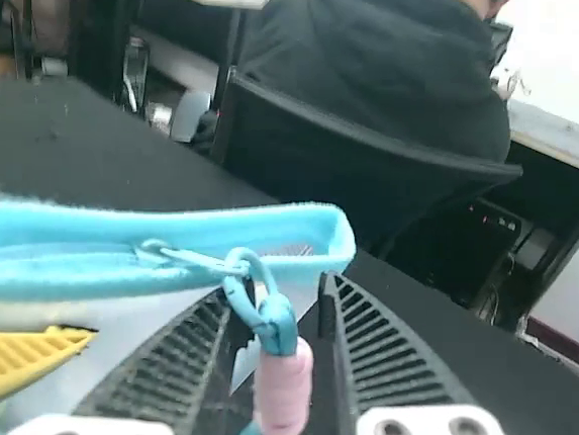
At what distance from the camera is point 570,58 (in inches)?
56.91

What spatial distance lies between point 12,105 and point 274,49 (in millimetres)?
354

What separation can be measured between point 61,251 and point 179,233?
0.031 meters

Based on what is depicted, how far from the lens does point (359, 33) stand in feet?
1.949

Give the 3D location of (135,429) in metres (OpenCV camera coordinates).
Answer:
(-0.024, 0.033, 0.073)

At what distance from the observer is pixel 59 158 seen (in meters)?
0.511

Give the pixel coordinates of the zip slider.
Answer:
[151, 250]

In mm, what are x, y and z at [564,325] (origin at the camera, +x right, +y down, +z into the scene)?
(959, 375, 1610)

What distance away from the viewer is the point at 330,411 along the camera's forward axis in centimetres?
32.3

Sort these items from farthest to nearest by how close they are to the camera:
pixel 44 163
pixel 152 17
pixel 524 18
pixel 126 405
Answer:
pixel 152 17
pixel 524 18
pixel 44 163
pixel 126 405

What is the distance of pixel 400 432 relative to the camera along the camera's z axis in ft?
0.255

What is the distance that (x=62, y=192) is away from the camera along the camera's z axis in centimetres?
46.1

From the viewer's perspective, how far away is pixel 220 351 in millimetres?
101

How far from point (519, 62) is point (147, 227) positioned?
1.698m

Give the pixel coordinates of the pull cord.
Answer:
[266,313]

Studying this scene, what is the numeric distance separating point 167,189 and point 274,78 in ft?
0.829

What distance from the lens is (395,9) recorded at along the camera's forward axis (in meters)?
0.585

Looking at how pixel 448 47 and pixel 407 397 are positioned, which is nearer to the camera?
pixel 407 397

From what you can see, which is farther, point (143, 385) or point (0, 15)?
point (0, 15)
